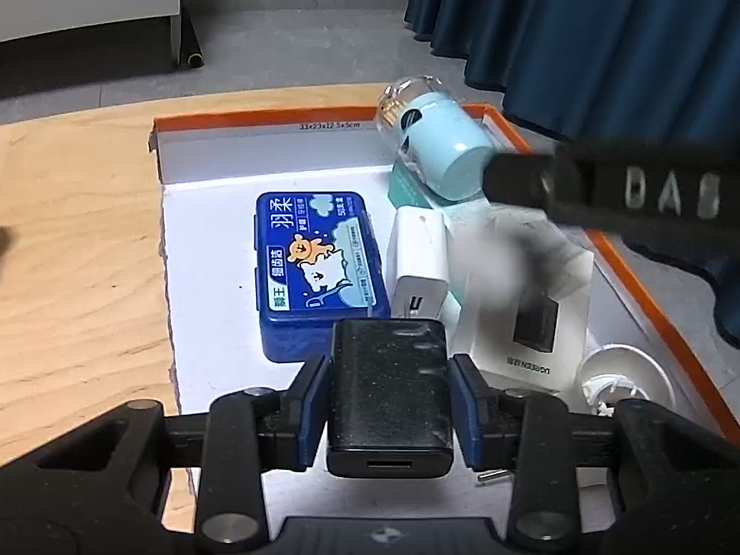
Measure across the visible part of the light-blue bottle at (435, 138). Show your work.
Actual size: about 4.5 cm
Endpoints: (407, 167), (464, 111)
Size in pixels = sqrt((464 - 407)^2 + (167 - 111)^2) = 80 px
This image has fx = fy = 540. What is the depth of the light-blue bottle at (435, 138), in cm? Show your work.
Distance = focal length * actual size / size in pixels = 540 * 4.5 / 80 = 30.4 cm
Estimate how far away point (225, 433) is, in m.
0.087
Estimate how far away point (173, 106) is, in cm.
38.7
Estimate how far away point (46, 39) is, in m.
1.210
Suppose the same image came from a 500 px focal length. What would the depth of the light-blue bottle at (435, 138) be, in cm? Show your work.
Distance = focal length * actual size / size in pixels = 500 * 4.5 / 80 = 28.1 cm
